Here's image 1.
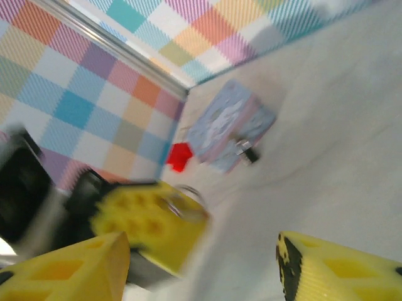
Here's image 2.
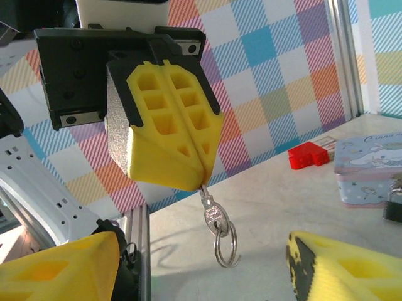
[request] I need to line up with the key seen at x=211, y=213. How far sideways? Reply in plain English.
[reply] The arm's lateral step to align the jaws with the key seen at x=211, y=213 is 0.2 inches to the right.
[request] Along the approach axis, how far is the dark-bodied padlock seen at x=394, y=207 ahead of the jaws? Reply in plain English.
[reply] In the gripper's forward direction, the gap from the tips to the dark-bodied padlock seen at x=394, y=207 measures 9.1 inches.
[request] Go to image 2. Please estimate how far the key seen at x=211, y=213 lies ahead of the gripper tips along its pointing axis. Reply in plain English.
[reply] The approach depth from the fingertips to the key seen at x=211, y=213 is about 0.8 inches.
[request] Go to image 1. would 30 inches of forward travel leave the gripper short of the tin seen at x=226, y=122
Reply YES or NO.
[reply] NO
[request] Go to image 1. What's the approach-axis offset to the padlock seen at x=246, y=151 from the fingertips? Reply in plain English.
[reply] Measured along the approach axis, the fingertips are short of the padlock seen at x=246, y=151 by 14.7 inches.
